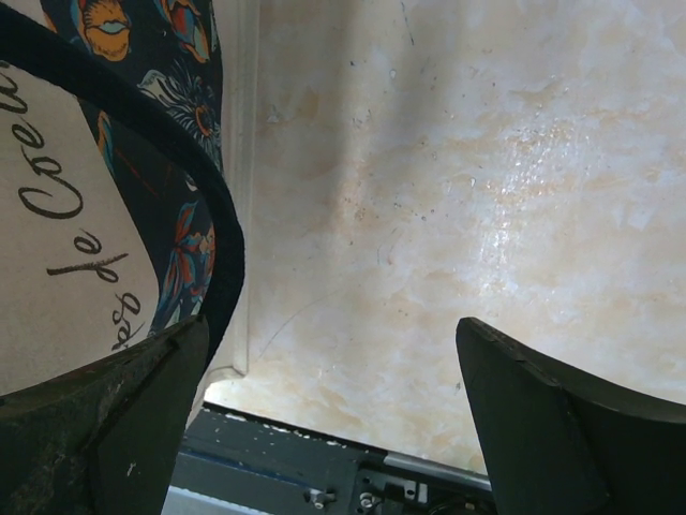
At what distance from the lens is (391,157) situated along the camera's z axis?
0.27 metres

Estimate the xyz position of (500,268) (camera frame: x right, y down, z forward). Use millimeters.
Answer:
(108, 5, 288)

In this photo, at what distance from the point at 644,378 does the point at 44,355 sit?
0.35 metres

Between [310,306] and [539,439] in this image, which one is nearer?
[539,439]

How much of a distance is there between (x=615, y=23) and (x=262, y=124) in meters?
0.21

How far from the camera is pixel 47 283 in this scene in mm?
113

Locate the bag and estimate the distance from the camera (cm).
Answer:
(64, 247), 12.1 cm

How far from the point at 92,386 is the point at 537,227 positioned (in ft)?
0.86

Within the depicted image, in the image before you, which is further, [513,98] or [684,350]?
[684,350]

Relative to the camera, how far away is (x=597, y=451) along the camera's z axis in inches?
2.76

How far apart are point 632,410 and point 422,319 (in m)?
0.25

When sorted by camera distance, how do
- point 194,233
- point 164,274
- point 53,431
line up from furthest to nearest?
point 194,233
point 164,274
point 53,431

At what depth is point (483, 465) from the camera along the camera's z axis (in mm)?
356

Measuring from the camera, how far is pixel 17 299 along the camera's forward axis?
0.343ft

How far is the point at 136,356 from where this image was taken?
10.0 cm

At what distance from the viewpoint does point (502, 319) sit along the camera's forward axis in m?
0.30

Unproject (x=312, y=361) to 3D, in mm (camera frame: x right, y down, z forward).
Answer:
(-25, 83, 351)

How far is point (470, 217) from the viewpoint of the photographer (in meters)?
0.28
